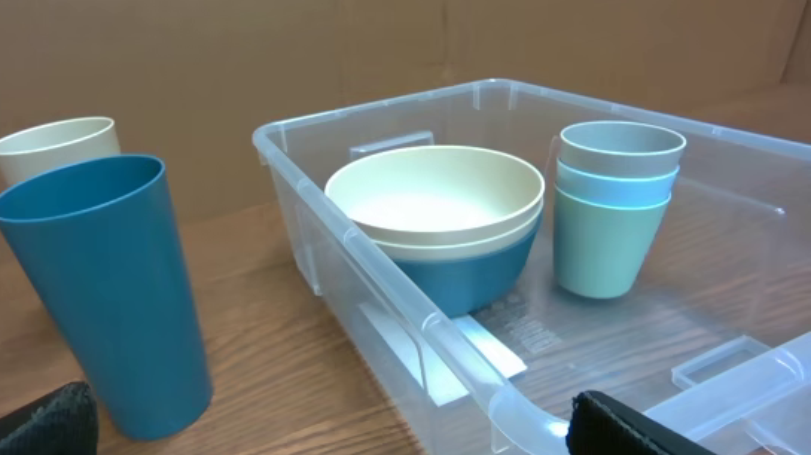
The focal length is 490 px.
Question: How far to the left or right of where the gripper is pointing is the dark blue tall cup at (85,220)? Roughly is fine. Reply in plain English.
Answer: The side-to-side move that centers the gripper on the dark blue tall cup at (85,220) is 5 inches to the left.

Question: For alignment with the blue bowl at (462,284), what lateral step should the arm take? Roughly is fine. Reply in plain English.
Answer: Lining my fingers up with the blue bowl at (462,284) takes a sideways move of 3 inches to the right.

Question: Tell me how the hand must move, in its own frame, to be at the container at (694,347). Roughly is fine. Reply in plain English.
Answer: In the tool frame, the offset from the fingertips to the container at (694,347) is 10 inches to the right, 6 inches down and 8 inches forward.

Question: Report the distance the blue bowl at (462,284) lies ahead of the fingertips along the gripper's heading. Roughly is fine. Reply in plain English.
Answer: The remaining forward travel before the fingers are even with the blue bowl at (462,284) is 9 inches.

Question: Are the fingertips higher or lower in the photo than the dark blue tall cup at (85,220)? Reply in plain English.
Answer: In the photo, the fingertips appear lower than the dark blue tall cup at (85,220).

